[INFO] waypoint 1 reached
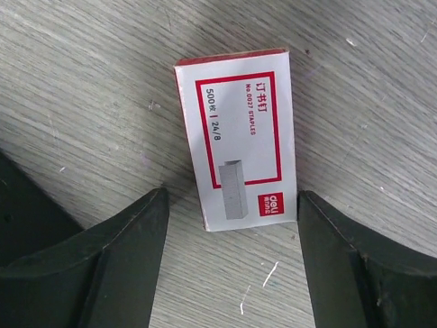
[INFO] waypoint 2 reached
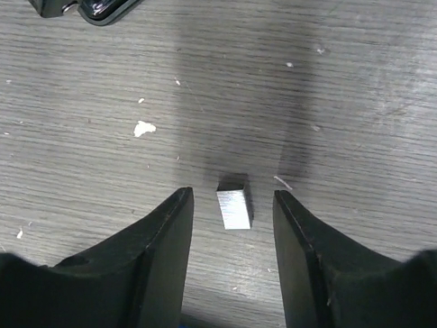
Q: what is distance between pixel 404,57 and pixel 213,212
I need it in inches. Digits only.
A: 4.1
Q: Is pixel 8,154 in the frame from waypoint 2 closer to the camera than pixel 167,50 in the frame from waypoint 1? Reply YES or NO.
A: NO
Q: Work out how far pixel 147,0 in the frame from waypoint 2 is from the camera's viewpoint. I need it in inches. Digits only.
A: 5.1
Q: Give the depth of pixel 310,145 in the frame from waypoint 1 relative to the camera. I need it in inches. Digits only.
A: 5.6
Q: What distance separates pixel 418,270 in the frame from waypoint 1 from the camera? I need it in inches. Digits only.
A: 2.5
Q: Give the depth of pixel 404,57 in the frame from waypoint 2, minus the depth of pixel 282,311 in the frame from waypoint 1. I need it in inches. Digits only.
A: -2.5
